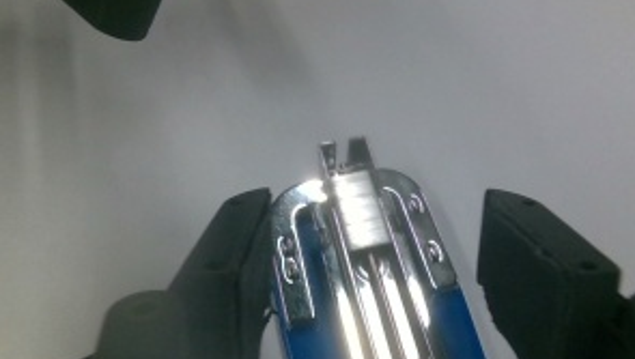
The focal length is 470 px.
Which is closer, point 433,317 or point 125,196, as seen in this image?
point 433,317

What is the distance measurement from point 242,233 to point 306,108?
12.3 centimetres

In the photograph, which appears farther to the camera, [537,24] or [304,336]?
[537,24]

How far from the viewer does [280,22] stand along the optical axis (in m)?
0.23

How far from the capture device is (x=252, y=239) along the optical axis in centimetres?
8.2

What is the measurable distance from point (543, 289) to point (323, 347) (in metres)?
0.07

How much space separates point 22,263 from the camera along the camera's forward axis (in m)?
0.16

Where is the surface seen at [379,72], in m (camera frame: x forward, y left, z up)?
(0.211, -0.028, 0.048)

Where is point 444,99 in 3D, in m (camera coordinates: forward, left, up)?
(0.200, -0.055, 0.034)

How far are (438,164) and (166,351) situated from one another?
0.462 feet

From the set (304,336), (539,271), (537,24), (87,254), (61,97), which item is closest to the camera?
(539,271)

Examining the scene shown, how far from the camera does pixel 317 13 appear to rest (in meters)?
0.23

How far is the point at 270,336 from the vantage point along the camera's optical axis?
14.6cm

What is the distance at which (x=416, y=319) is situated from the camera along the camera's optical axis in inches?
4.76

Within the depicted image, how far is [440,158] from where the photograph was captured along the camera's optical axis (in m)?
0.18

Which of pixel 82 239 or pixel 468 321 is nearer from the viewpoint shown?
pixel 468 321

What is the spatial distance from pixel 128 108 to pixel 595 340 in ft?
0.62

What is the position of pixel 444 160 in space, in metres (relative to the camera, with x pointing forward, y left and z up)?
(0.183, -0.050, 0.008)

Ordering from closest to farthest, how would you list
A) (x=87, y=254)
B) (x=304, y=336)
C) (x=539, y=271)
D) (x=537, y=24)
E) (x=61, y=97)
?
(x=539, y=271)
(x=304, y=336)
(x=87, y=254)
(x=61, y=97)
(x=537, y=24)

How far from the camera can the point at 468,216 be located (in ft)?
0.55

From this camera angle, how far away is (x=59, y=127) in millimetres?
197

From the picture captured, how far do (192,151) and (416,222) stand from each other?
9.4 cm

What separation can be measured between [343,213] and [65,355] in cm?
9.7
